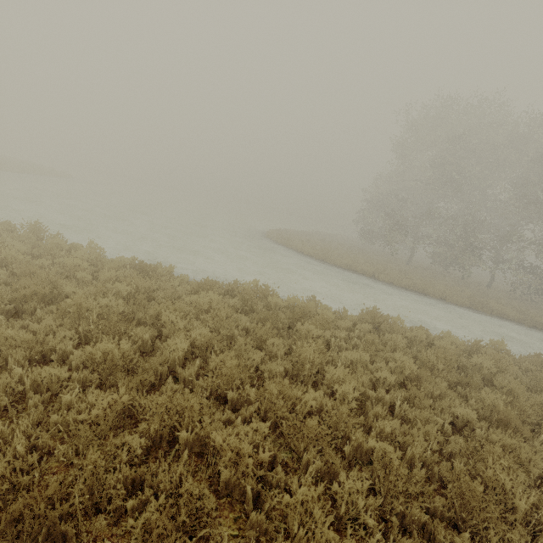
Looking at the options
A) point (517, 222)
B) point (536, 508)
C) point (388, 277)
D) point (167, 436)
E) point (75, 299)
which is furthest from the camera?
point (517, 222)

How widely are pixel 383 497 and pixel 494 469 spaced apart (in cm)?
220

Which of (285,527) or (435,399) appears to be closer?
(285,527)

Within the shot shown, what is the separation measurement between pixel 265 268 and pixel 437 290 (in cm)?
1188

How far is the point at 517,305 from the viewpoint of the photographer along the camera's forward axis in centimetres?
2042

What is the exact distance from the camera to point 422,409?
520cm

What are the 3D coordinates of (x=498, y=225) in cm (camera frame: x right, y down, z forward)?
(2122, -432, 2539)

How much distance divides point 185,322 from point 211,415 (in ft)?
7.42

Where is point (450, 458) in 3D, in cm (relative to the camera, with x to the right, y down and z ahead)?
(295, 309, 449)

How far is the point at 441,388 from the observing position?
5.86 metres

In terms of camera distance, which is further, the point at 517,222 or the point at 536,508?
the point at 517,222

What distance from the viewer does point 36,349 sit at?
4.15 meters

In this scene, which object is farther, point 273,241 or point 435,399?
point 273,241

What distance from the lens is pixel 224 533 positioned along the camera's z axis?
271cm

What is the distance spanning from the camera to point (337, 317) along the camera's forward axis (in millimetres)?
8664

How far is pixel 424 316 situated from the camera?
13156mm

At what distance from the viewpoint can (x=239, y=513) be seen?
9.84ft

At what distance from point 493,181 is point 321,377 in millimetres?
24996

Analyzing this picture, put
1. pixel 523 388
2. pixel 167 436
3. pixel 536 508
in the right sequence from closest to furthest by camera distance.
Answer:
pixel 167 436, pixel 536 508, pixel 523 388

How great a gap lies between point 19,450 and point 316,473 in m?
3.40

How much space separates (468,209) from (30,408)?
28861mm

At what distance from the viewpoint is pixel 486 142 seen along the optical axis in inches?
877
